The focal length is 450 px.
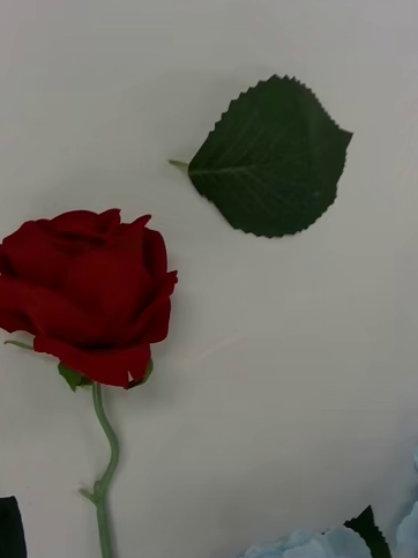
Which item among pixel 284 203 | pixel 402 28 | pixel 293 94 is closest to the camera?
pixel 293 94

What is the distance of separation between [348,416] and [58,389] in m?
0.172

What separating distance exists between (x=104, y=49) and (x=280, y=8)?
0.115 metres

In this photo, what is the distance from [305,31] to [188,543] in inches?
12.59

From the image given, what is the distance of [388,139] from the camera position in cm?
29.6

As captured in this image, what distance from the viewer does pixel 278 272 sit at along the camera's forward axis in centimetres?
27.5

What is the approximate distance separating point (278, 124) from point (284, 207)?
0.049 meters

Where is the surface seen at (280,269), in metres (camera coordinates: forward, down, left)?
(0.275, -0.006, -0.043)

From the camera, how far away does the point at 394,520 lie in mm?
276

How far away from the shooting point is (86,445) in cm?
24.7

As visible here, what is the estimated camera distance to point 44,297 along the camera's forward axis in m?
0.189

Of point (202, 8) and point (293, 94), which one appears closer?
point (293, 94)

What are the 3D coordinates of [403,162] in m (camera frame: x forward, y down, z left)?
(0.296, -0.078, -0.129)

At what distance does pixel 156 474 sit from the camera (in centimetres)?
25.2

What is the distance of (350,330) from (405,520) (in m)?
0.124

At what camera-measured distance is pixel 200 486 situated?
10.08 inches

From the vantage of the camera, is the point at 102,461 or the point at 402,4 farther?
the point at 402,4

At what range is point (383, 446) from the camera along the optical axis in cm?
27.9

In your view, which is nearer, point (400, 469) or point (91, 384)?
point (91, 384)

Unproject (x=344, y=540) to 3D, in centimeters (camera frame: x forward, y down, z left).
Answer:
(26.3, 15.6, -8.1)

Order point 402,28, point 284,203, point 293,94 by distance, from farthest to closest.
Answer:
1. point 402,28
2. point 284,203
3. point 293,94

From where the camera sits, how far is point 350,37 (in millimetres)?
296

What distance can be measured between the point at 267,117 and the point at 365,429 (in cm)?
19.5
